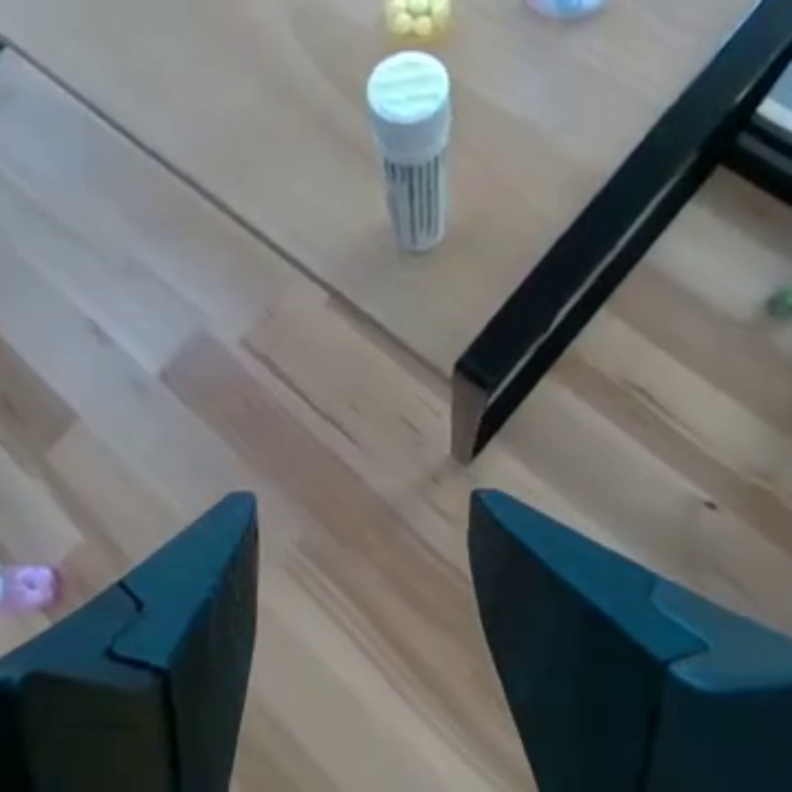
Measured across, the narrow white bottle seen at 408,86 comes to 15mm.
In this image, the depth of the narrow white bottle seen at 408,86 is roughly 159mm.
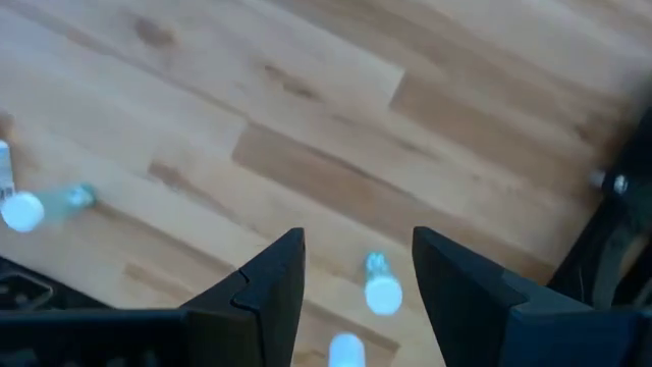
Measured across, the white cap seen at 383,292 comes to 26mm.
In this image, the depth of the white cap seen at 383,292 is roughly 237mm.
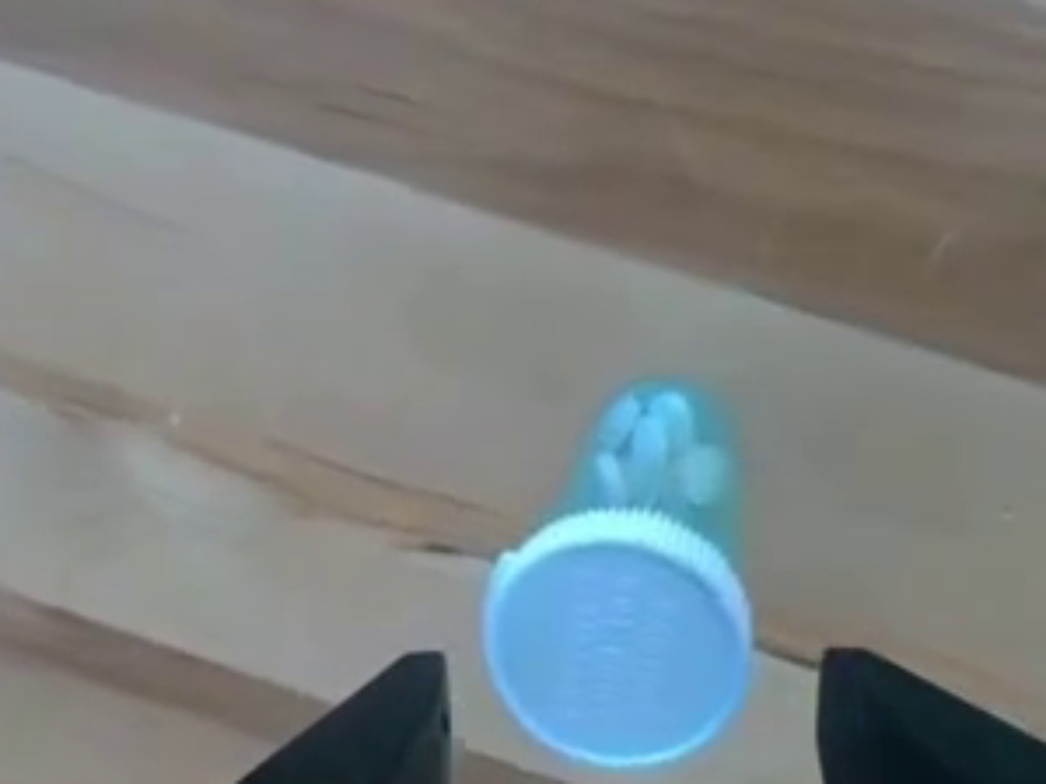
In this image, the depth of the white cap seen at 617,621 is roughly 106mm.
